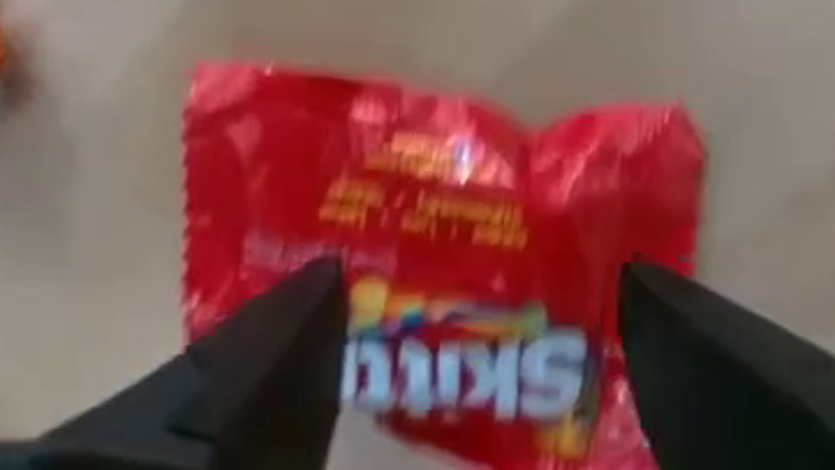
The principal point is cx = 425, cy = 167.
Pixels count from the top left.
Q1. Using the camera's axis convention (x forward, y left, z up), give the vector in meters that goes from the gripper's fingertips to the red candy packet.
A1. (0.003, 0.007, 0.015)

